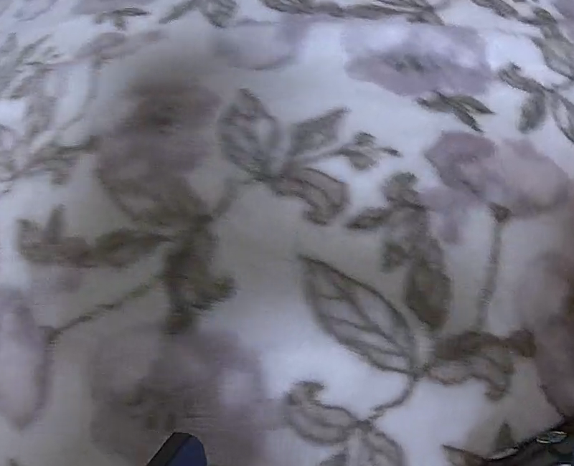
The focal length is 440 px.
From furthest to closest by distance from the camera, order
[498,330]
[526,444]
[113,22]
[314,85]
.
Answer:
[113,22]
[314,85]
[498,330]
[526,444]

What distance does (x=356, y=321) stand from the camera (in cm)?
15.7

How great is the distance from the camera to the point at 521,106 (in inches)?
7.71

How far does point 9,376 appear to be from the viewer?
0.156 m

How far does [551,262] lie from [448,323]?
56 mm

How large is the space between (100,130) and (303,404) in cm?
15.9

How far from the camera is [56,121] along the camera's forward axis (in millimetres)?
208

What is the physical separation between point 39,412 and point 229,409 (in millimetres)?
84

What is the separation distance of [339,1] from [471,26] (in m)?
0.077

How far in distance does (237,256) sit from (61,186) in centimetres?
9.8

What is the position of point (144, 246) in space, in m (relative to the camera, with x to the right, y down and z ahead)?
(-0.059, 0.004, 0.175)

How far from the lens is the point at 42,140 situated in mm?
204

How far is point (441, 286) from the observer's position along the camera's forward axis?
0.160 m

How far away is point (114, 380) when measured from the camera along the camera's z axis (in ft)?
0.504

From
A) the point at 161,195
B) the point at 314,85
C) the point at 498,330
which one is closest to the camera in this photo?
the point at 498,330

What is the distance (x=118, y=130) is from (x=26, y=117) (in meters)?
0.069

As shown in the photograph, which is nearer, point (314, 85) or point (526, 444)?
point (526, 444)

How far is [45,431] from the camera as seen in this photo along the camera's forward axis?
0.481ft

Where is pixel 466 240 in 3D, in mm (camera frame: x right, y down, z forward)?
(72, 2, 168)

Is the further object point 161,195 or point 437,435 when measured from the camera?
point 161,195

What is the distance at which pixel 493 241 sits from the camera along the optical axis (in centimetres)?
16.7

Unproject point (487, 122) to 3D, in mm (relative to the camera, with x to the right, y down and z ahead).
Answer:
(93, -56, 192)

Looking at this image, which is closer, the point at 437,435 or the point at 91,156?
the point at 437,435
